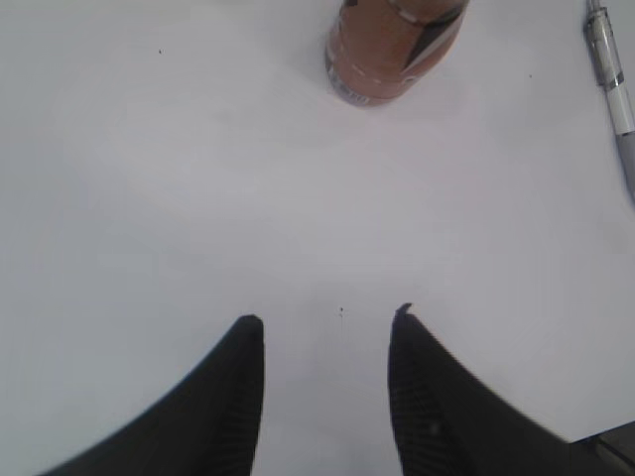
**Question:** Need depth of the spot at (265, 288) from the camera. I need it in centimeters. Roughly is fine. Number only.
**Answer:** 30

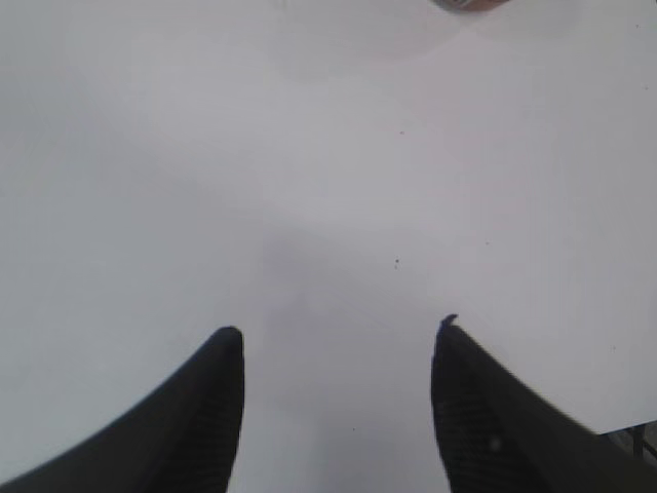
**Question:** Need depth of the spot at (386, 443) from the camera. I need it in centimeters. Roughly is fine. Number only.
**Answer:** 28

